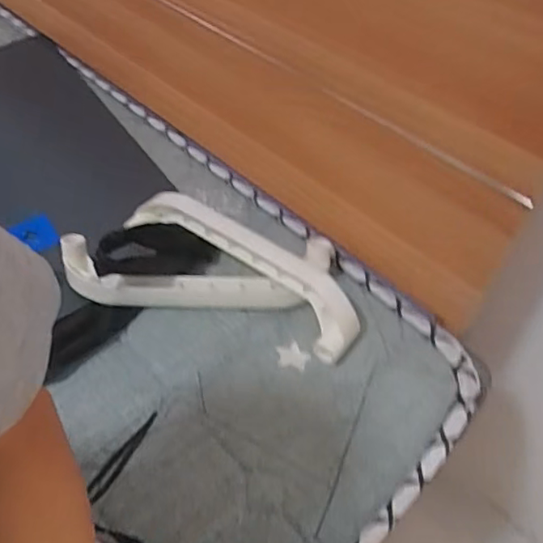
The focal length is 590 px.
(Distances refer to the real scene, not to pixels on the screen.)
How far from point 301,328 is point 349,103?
0.24 meters

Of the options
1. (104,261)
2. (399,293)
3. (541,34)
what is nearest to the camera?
(541,34)

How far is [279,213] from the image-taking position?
74.0 centimetres

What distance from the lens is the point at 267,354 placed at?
0.62 metres

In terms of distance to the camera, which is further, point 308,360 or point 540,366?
point 540,366

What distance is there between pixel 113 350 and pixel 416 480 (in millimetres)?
320

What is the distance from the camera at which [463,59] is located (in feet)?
1.63

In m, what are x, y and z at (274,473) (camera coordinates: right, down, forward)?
(0.001, 0.184, 0.543)

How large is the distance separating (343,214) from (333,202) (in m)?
0.02

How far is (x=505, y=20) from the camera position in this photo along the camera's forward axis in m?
0.47

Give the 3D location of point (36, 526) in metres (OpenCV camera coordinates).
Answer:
(-0.121, 0.131, 0.295)

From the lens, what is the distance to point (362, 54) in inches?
22.09

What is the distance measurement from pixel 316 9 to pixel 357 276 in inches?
11.26

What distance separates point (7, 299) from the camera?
0.877 ft

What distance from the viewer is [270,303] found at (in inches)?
25.53

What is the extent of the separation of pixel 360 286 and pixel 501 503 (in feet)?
1.49

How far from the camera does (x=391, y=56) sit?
21.33 inches

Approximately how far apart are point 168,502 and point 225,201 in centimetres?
37.3

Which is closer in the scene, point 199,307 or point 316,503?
point 316,503

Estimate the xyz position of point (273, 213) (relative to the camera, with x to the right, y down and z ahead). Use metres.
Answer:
(0.000, -0.072, 0.741)

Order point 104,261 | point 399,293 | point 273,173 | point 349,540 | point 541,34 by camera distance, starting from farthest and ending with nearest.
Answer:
point 273,173 → point 399,293 → point 104,261 → point 349,540 → point 541,34

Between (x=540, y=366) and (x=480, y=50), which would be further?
(x=540, y=366)

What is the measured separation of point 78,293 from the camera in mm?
640
